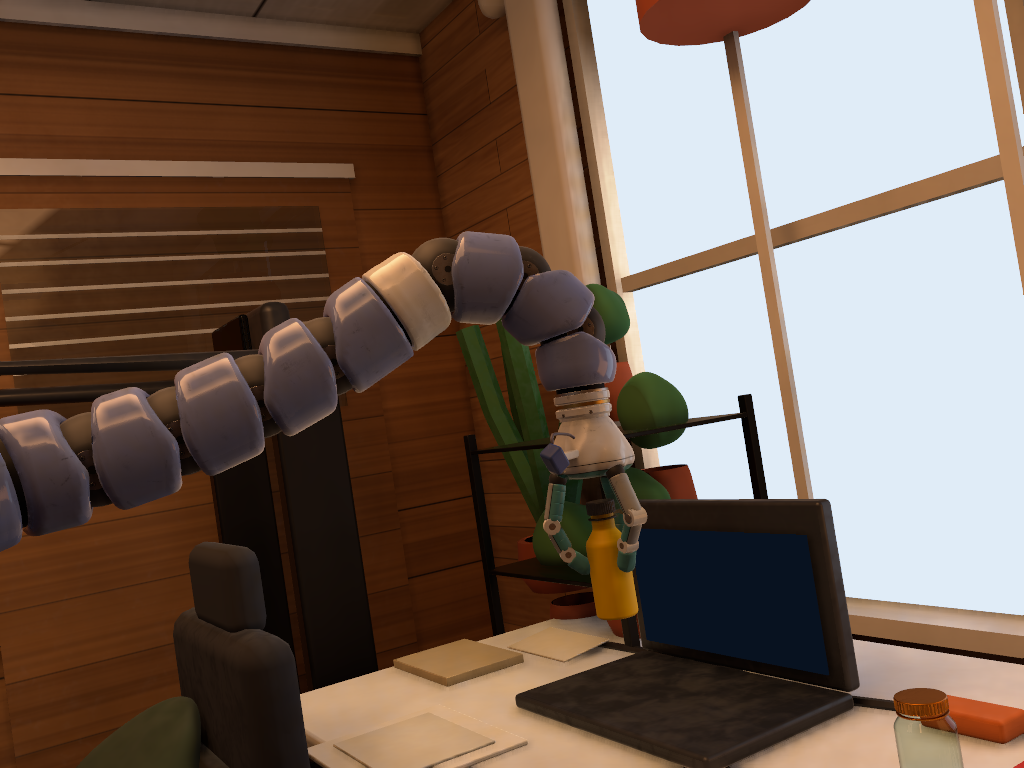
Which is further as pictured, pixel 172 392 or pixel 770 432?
pixel 770 432

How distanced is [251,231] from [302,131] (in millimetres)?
424

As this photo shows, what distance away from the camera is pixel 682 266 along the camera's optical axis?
7.734 ft

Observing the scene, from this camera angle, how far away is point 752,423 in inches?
82.66

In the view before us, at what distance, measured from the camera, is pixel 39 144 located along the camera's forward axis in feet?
9.200

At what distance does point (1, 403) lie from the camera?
254.3 cm

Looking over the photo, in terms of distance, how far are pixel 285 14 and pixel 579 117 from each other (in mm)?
1168

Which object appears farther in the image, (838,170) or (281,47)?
(281,47)

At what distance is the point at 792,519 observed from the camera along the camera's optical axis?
142.2 centimetres

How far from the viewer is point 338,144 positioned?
3315 mm

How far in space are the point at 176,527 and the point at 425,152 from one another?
1.614m

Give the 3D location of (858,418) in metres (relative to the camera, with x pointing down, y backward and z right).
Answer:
(0.074, -2.004, 0.744)

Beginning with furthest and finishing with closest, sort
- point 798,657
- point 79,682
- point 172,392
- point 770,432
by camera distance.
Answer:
point 79,682 > point 770,432 > point 798,657 > point 172,392

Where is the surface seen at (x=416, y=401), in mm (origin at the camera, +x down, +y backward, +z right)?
(63, -3367, -345)

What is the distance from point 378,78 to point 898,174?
2.131 metres

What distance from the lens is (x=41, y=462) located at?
0.818 meters

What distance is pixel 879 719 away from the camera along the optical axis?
1320 millimetres

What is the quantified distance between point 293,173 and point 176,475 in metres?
2.500

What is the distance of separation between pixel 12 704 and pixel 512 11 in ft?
7.975

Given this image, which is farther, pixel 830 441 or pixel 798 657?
pixel 830 441

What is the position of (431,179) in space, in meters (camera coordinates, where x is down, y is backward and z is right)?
(-0.767, -3.498, -0.302)

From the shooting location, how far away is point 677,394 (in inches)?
81.87

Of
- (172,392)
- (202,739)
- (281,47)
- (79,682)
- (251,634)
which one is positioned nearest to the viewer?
(172,392)
